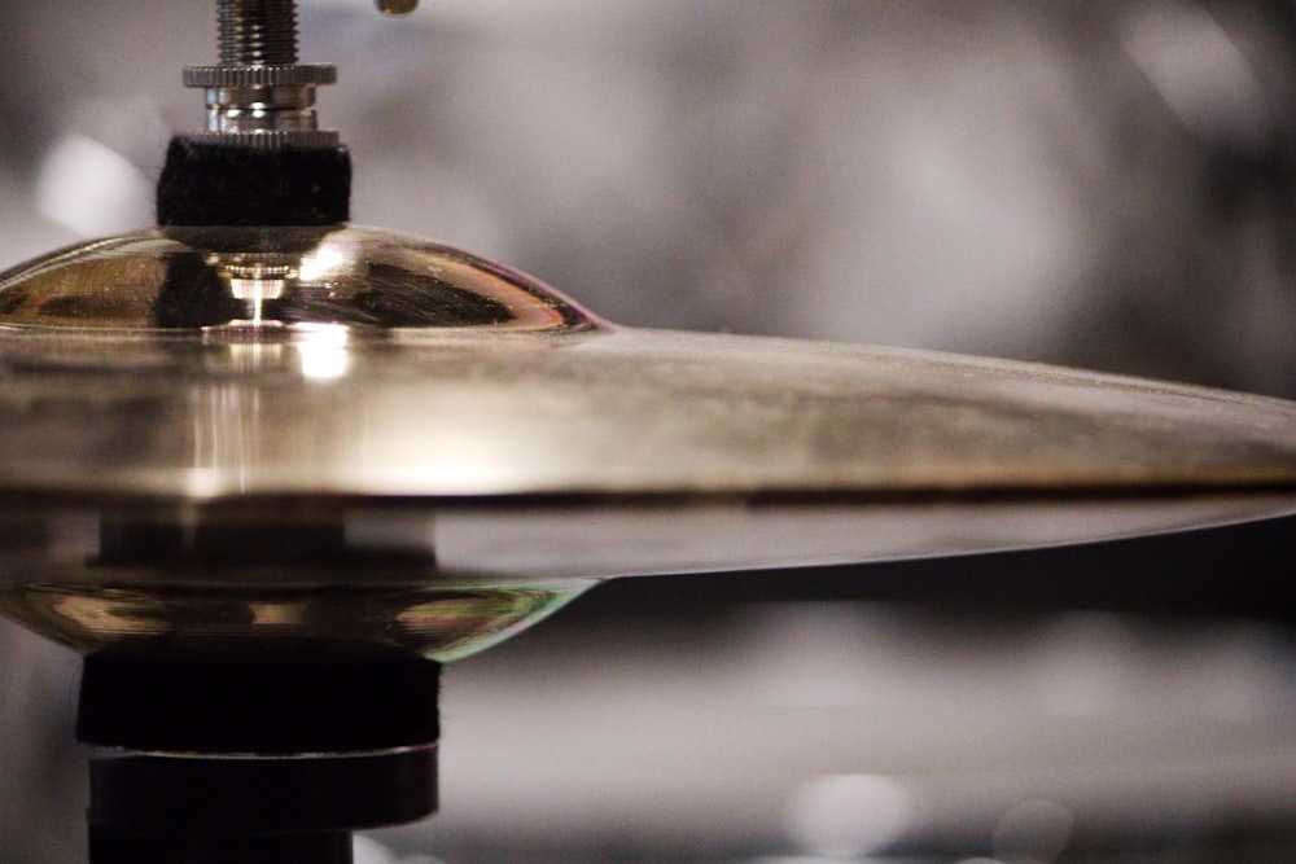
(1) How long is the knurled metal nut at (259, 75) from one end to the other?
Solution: About 20 mm.
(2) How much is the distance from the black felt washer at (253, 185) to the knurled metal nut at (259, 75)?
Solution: ~14 mm
